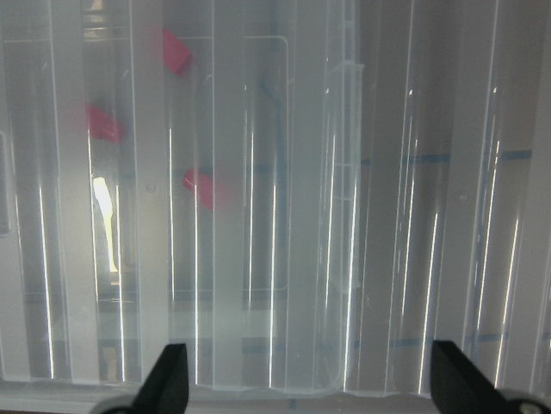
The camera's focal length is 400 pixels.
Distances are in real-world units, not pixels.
point column 499, row 204 → point column 457, row 335 length ... 17.9 centimetres.
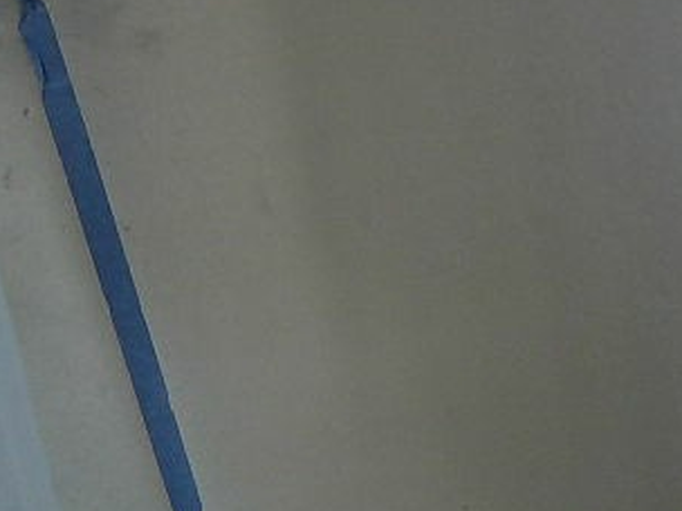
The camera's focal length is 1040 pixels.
point column 360, row 319 → point column 557, row 70 length ... 10.0 centimetres.
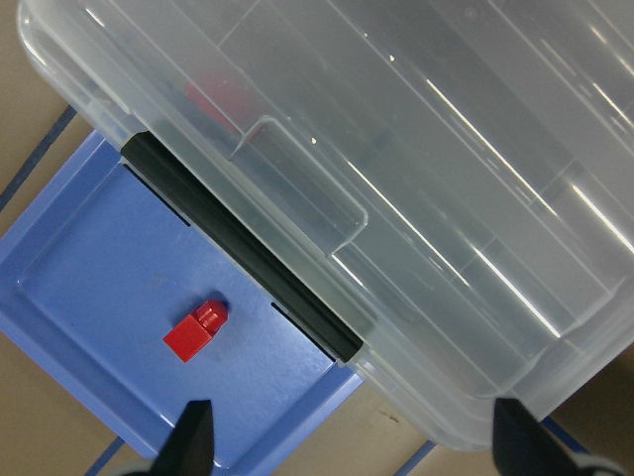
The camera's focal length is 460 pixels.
point column 236, row 455 → point column 110, row 270 length ... 22.5 centimetres.
